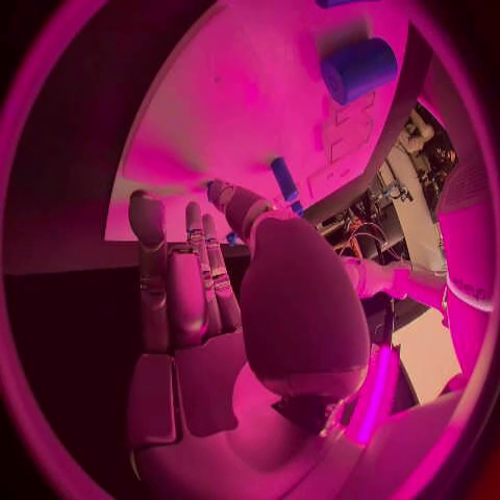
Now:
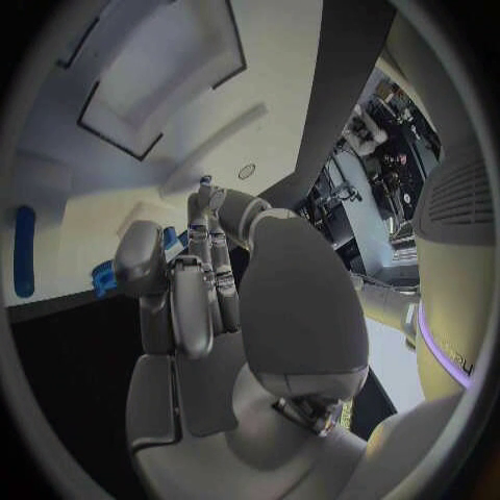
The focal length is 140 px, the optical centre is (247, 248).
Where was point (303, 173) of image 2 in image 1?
[368, 171]
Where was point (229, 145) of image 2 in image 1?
[345, 161]
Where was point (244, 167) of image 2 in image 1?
[344, 171]
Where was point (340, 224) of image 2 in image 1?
[391, 224]
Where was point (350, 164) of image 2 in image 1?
[400, 160]
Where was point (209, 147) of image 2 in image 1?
[339, 161]
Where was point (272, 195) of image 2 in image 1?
[345, 189]
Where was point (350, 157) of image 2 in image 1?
[400, 154]
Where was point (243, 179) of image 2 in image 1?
[340, 177]
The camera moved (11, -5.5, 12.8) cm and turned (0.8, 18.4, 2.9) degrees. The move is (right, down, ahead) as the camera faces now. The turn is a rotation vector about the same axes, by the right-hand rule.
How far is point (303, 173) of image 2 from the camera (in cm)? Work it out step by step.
In image 1: (368, 171)
Lens distortion: too large to triangulate
Depth ≈ 28.2 cm
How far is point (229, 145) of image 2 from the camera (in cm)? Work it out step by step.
In image 1: (345, 161)
Lens distortion: too large to triangulate
Depth ≈ 10.5 cm
